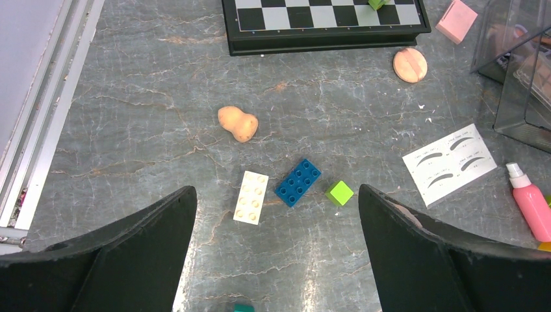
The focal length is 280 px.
### Trading the positions of the blue brick seen at <305, 175> and the pink rectangular compact, which of them, the blue brick seen at <305, 175> or the pink rectangular compact, moves to the right?
the blue brick

### Putting the pink rectangular compact into the spot the blue brick seen at <305, 175> currently occupies means moving it which way in the image, right or left?
left

